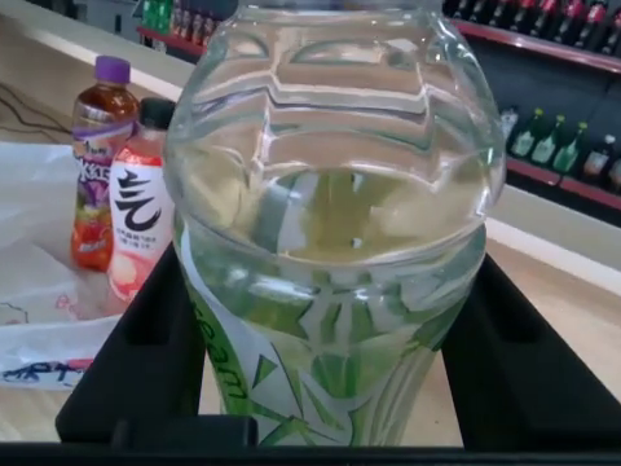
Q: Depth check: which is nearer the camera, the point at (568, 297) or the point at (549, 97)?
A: The point at (568, 297).
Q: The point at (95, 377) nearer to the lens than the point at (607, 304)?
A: Yes.
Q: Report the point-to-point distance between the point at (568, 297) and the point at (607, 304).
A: 1.3 inches.
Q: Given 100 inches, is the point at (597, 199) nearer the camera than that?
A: Yes.
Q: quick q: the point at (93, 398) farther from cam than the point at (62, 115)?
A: No.
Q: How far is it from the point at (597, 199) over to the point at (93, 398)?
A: 73.8 inches.
